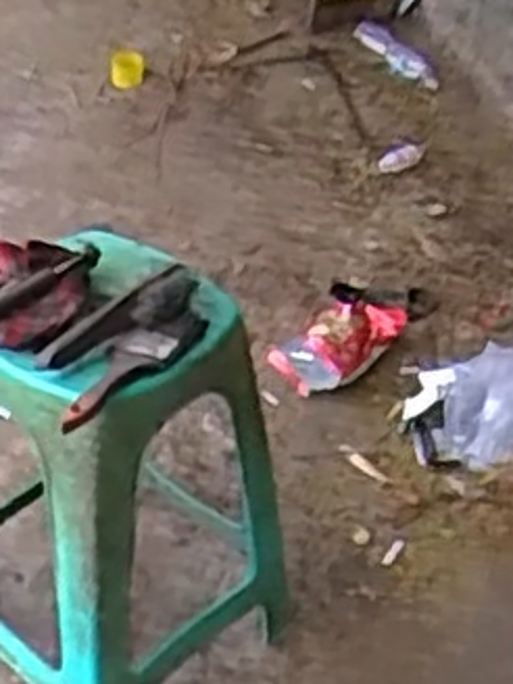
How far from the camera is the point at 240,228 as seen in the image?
217.3cm

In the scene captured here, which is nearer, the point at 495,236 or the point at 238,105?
the point at 495,236

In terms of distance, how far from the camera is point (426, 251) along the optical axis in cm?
212.4

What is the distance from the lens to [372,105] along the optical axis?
8.338 ft

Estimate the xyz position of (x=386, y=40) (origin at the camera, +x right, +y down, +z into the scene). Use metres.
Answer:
(0.260, -0.605, 2.637)

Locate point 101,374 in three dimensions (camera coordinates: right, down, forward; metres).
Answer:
(-0.142, 0.029, 1.186)

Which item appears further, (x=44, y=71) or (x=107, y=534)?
(x=44, y=71)

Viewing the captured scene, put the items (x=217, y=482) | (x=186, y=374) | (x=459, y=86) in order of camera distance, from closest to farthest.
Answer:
1. (x=186, y=374)
2. (x=217, y=482)
3. (x=459, y=86)

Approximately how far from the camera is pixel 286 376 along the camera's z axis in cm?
184.4

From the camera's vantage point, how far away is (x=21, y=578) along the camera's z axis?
157.1 centimetres

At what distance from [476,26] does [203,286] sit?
1.323 metres

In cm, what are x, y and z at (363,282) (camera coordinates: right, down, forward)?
(16.7, -9.3, 205.6)

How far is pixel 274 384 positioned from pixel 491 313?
0.385 m

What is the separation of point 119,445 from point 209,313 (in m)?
0.173

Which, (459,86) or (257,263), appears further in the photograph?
(459,86)

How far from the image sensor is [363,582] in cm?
161.7

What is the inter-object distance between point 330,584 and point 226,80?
1286mm

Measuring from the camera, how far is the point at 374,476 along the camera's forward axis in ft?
5.725

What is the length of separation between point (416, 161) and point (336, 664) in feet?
3.470

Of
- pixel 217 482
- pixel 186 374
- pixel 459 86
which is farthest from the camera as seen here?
pixel 459 86

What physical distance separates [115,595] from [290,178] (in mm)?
1229

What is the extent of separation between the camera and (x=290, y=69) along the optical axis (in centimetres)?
258.4

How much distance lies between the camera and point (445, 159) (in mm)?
2403
